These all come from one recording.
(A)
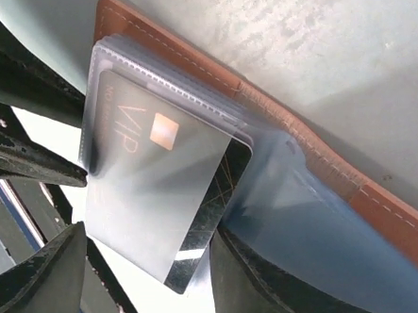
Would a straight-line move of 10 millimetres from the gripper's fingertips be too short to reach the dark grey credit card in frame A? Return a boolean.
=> True
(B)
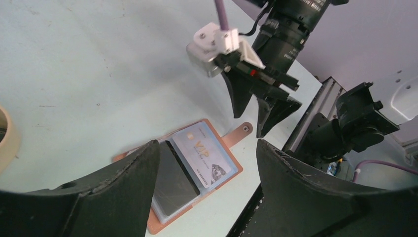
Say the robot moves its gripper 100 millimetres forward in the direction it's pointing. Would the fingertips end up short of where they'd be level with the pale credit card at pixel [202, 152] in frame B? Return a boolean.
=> False
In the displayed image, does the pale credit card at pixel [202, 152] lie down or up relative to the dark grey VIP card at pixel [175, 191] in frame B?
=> up
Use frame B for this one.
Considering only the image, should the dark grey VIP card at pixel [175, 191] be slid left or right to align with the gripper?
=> right
